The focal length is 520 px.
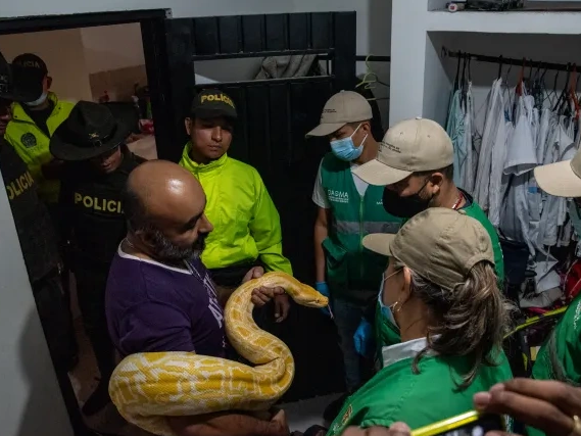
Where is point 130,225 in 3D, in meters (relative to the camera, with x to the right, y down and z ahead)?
(-0.48, 0.02, 1.58)

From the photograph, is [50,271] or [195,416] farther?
[50,271]

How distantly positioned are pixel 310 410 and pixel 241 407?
1.62m

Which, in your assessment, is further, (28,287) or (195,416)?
(28,287)

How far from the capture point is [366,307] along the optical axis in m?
2.53

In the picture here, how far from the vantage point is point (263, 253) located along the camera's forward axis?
2.60m

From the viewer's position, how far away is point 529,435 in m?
1.23

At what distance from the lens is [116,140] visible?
95.8 inches

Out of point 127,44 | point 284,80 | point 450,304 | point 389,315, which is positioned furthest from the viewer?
point 127,44

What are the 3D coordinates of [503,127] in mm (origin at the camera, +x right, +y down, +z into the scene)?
(1113, -474, 2670)

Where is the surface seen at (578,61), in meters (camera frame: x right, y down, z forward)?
(1.55, -0.84, 2.75)

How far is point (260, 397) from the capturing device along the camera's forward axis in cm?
157

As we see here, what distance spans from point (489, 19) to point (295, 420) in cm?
235

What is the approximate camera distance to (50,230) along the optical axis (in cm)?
260

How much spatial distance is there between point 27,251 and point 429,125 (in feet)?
5.84

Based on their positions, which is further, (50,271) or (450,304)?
(50,271)

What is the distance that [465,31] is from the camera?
242cm

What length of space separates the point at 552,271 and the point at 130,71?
450 centimetres

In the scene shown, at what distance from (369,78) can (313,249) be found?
3.86 feet

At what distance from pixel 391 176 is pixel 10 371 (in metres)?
1.81

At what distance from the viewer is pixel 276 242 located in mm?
2618

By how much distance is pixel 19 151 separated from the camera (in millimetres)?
2908

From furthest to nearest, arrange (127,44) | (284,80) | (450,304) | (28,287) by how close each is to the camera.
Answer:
(127,44)
(284,80)
(28,287)
(450,304)
